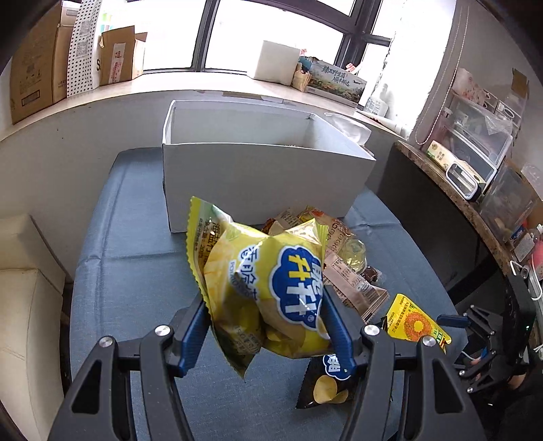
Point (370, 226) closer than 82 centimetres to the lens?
Yes
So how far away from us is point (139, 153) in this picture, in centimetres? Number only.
36
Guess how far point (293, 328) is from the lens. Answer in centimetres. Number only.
8
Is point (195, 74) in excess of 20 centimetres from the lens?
Yes
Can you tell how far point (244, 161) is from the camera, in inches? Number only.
8
